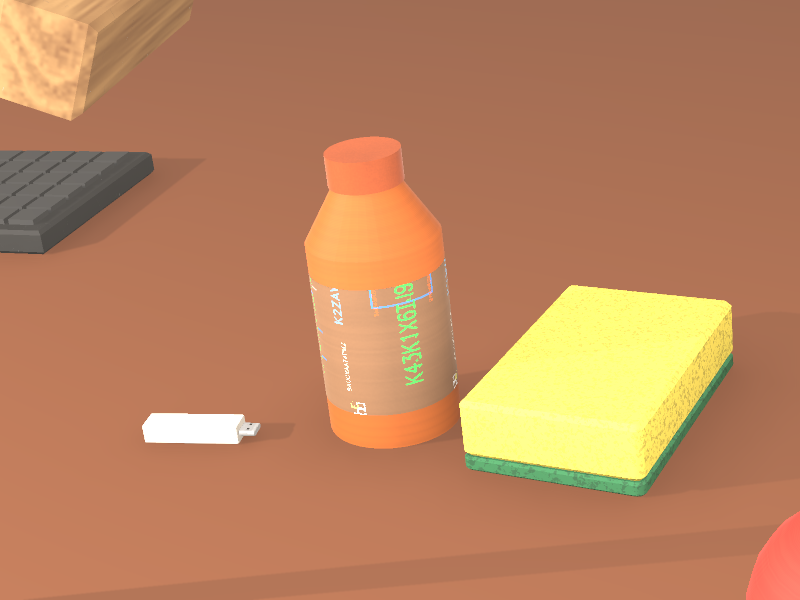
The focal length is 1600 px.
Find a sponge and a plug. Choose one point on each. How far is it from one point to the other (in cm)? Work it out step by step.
Sponge: at (599, 389), depth ≈ 60.0 cm
Plug: at (198, 428), depth ≈ 65.5 cm
Difference across the image ≈ 15.8 cm
Depth difference = 65.5 − 60.0 = 5.5 cm
Straight-line distance = √(difference across the image² + depth difference²) = √(15.8² + 5.5²) = 16.7 cm
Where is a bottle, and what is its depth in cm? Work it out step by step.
Position in the image: (381, 302)
Edges: (360, 138), (399, 446)
Apparent size = √((399 − 360)² + (446 − 138)²) = 310 px
True size ≈ 12.2 cm
Distance from the camera = focal length × true size ÷ apparent size = 1600 × 12.2 ÷ 310 = 63.0 cm
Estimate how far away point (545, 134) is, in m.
0.97
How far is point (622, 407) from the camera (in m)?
0.58
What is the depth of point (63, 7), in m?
0.38
